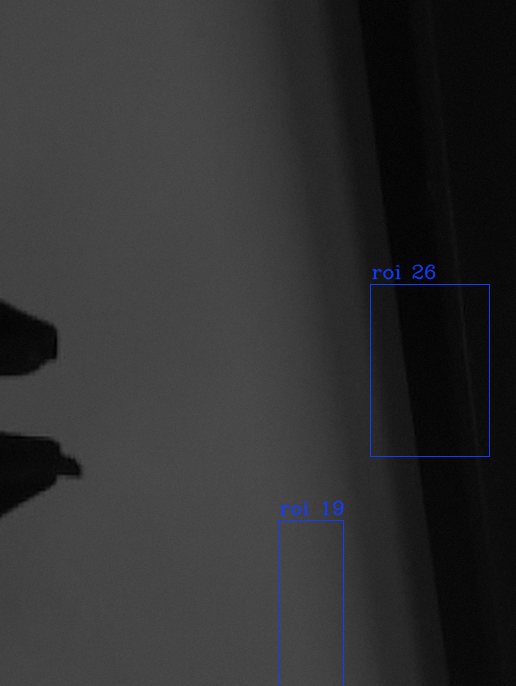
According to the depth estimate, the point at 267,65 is 39.2 cm from the camera.
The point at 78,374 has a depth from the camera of 46.6 cm.
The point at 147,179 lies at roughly 42.3 cm from the camera.
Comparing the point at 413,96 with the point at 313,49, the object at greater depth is the point at 313,49.
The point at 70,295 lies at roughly 45.3 cm from the camera.
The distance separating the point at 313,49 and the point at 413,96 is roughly 8.7 cm.
